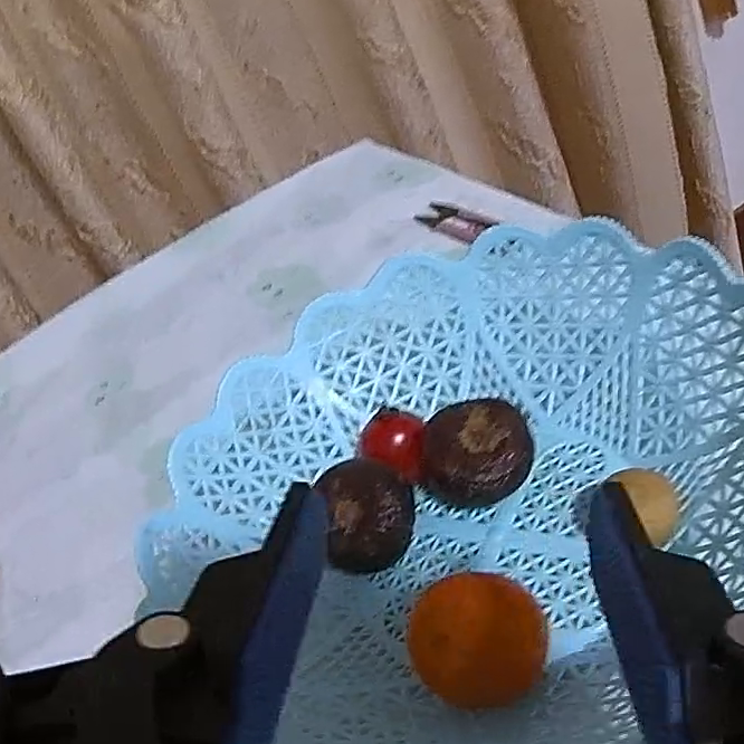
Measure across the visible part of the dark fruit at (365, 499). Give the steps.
Real size ≈ 3.9 cm
Endpoints: (357, 459), (380, 570)
Size in the image = √((380 - 357)² + (570 - 459)²) = 113 px
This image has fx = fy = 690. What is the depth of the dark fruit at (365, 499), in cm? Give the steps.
Depth = focal length · real size / size in the image = 690 · 3.9 / 113 = 23.8 cm
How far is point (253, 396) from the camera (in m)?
0.260
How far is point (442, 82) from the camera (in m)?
0.828
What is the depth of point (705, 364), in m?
0.215
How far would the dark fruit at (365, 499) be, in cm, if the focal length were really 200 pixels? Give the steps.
Depth = focal length · real size / size in the image = 200 · 3.9 / 113 = 6.9 cm
